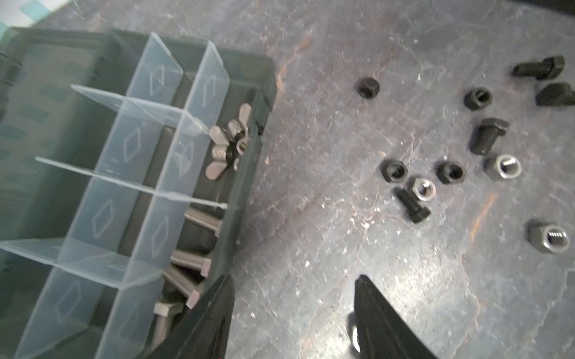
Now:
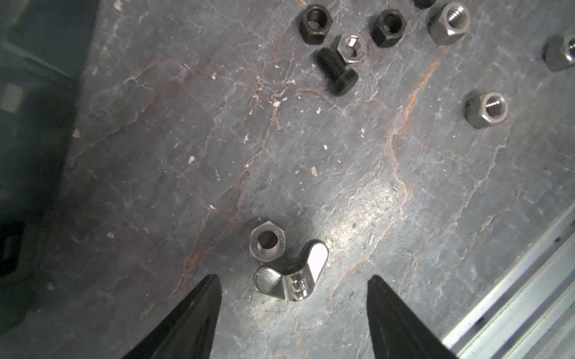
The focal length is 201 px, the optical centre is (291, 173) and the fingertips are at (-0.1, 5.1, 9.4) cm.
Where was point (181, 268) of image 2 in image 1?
[298, 347]
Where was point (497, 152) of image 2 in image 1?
[567, 275]
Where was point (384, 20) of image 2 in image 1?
[447, 168]
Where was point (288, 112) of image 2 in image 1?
[375, 232]
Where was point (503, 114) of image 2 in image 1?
[566, 245]
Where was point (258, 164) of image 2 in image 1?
[354, 271]
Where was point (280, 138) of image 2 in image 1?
[370, 251]
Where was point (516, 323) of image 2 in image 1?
out of view
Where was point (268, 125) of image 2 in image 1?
[361, 241]
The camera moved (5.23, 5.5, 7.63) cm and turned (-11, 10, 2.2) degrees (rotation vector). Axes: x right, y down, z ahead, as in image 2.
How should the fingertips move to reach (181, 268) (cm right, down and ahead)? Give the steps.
Same point in image 1: (298, 347)
Lens distortion: small
With the camera's turn undone = (298, 347) rotated by (11, -10, -2.2) degrees = (269, 290)
Parallax in x = 269 - 181 = 88 px
Pixels from centre = 269 - 291 = -22 px
Depth = (focal length * move right - pixels from centre * move ahead) / parallax = (201 * 5.23 - (-22) * 7.63) / 88 = (1051.23 - (-167.86)) / 88 = 1219.09 / 88 = 13.9 cm
Right of the camera: about -7.7 cm
Down from the camera: about 6.2 cm
From the fingertips = (right, down, depth) - fingertips = (-7.7, 6.2, 13.9) - (-0.1, 5.1, 9.4) = (-7.6, 1.1, 4.5) cm
Would the fingertips close on that exact spot? no
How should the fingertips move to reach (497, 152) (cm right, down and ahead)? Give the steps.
Same point in image 1: (567, 275)
Lens distortion: small, but non-square pixels can throw off triangulation
Depth by eye: about 16.6 cm
Right of the camera: about 17.1 cm
Down from the camera: about -1.6 cm
From the fingertips = (right, down, depth) - fingertips = (17.1, -1.6, 16.6) - (-0.1, 5.1, 9.4) = (17.2, -6.7, 7.2) cm
Would the fingertips close on that exact spot? no
